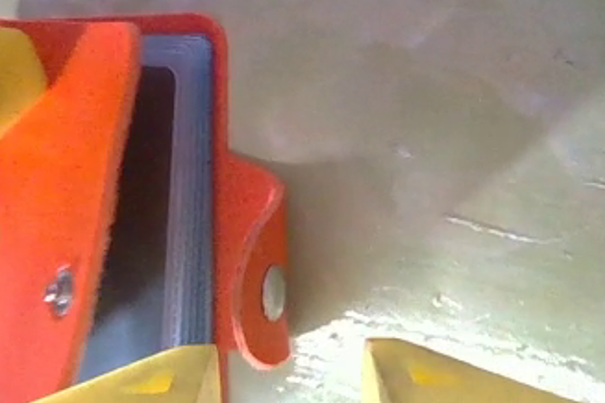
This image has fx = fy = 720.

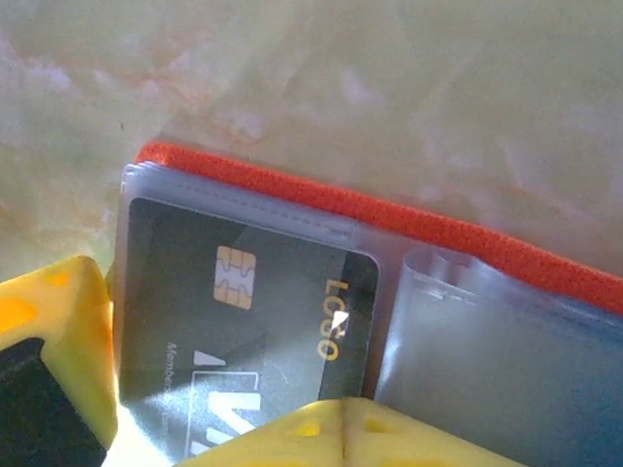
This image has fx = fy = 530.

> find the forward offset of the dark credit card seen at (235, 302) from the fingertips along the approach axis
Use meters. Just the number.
0.016
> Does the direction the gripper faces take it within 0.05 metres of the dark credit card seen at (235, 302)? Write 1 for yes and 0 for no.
1
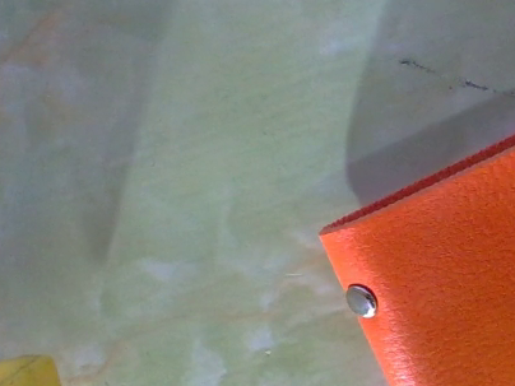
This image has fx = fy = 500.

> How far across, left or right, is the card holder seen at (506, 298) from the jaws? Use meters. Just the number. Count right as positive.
0.035
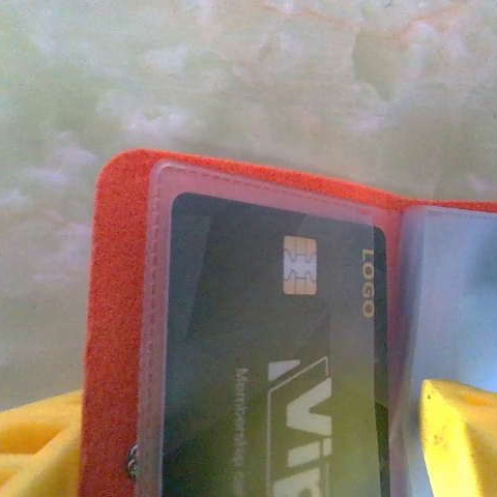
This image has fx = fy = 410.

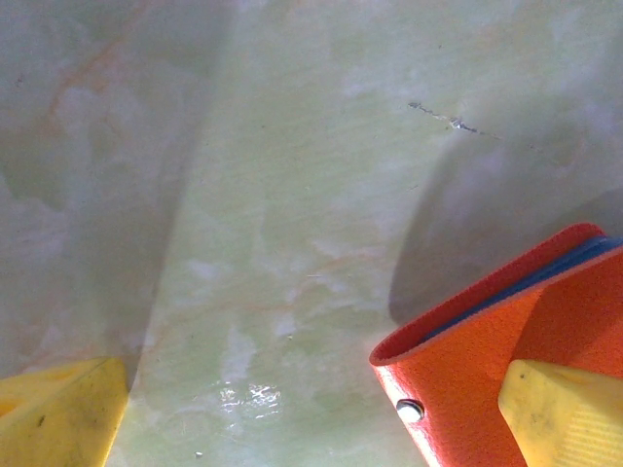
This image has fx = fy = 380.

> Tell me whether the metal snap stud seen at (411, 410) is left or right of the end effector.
right
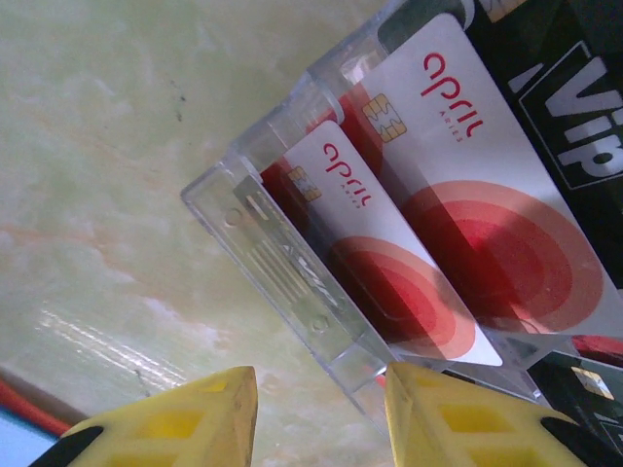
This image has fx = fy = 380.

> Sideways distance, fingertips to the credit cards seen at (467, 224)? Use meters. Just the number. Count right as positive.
0.038
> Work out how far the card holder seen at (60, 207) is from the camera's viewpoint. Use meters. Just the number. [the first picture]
0.141
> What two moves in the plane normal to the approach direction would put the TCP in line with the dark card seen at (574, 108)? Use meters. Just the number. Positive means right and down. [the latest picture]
0.053, -0.063
